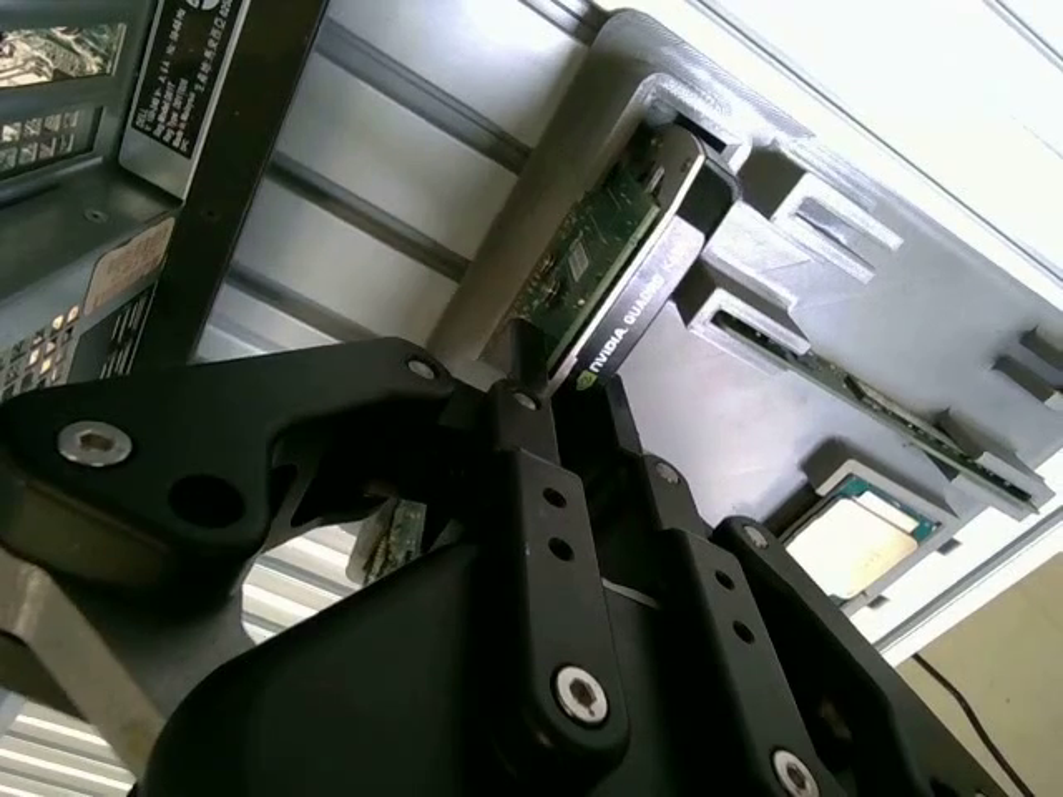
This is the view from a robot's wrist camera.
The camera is 0.201 m above the tabletop.
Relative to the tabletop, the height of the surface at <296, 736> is 0.168 m.
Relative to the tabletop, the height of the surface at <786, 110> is 0.000 m.
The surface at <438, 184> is 0.000 m above the tabletop.
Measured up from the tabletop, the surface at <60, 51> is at 0.055 m.
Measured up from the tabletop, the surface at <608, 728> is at 0.163 m.
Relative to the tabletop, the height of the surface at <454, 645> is 0.153 m.
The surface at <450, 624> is 0.150 m above the tabletop.
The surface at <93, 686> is 0.162 m above the tabletop.
